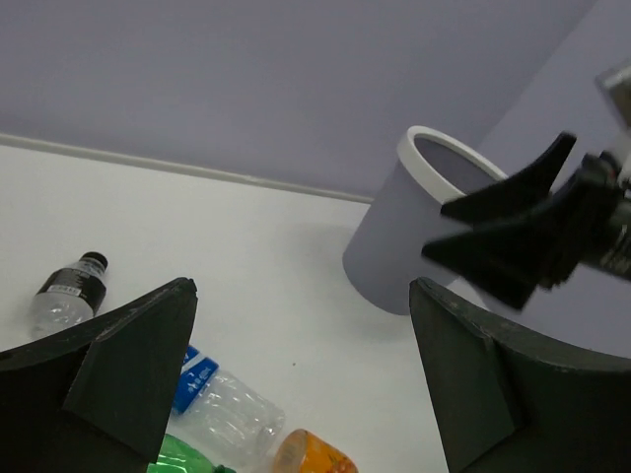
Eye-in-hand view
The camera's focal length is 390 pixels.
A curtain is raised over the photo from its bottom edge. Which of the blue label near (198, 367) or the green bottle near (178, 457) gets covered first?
The green bottle
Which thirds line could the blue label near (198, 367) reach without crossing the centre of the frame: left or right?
Left
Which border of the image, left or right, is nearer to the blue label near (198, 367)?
Left
